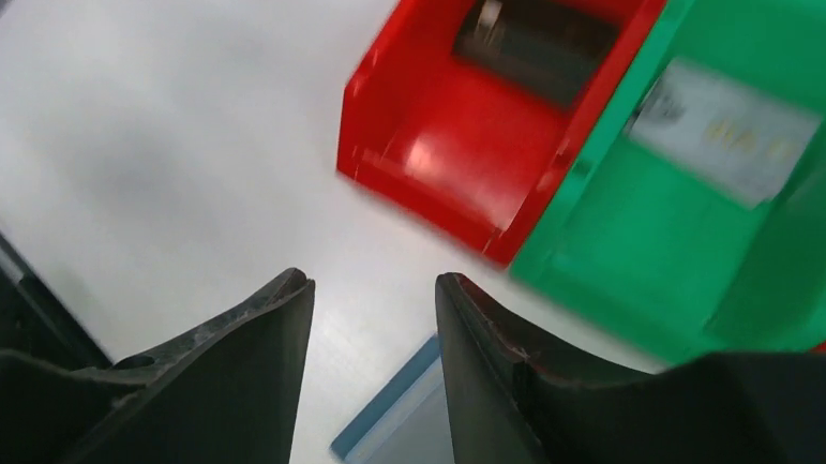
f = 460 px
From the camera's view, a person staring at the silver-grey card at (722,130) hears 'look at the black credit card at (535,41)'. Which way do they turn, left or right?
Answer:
Left
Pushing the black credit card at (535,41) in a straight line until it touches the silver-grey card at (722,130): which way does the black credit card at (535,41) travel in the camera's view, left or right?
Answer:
Right
